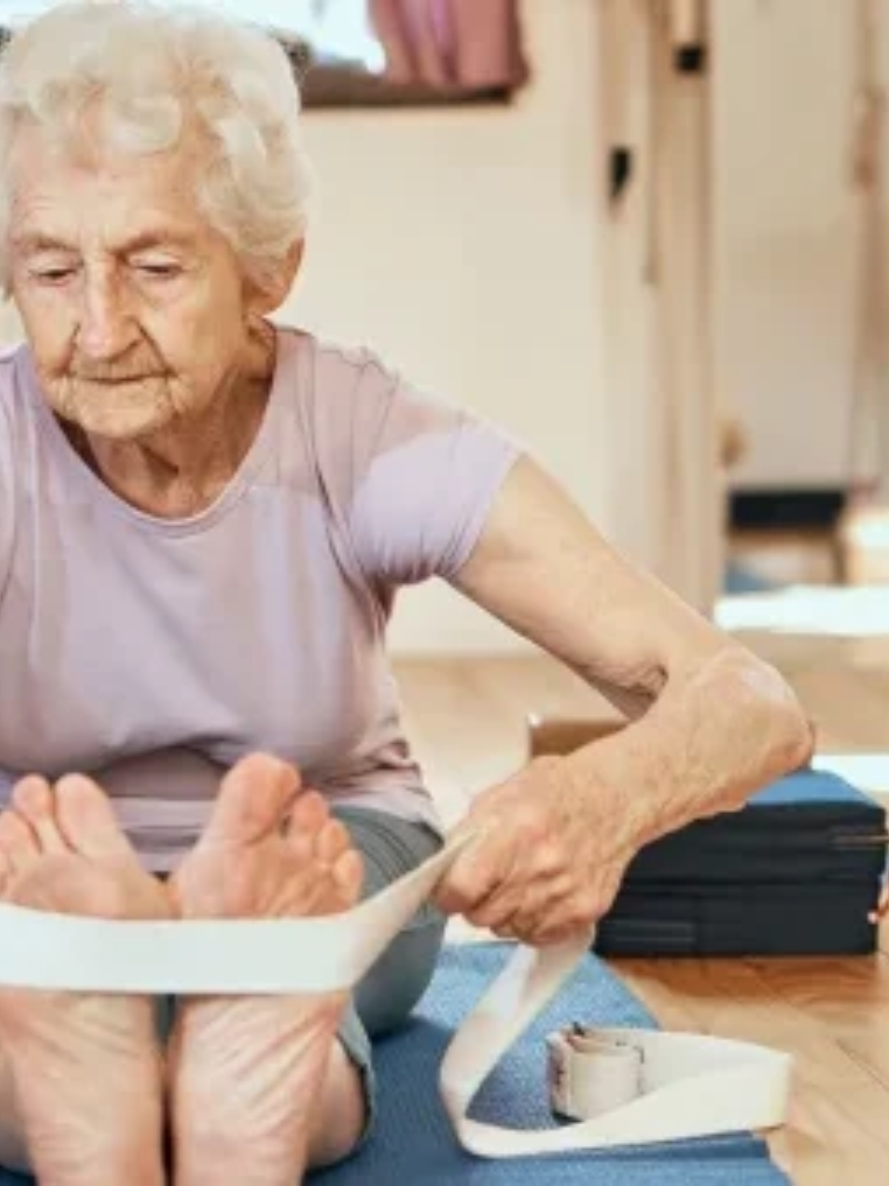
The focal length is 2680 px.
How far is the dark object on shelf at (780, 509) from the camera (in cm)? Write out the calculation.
Endpoints: (728, 509), (845, 507)
Real size ≈ 32.1 cm
Size in pixels = sqrt((845 - 728)^2 + (509 - 507)^2) = 117 px
Distance from the camera = focal length * real size / size in pixels = 2680 * 32.1 / 117 = 735.3 cm
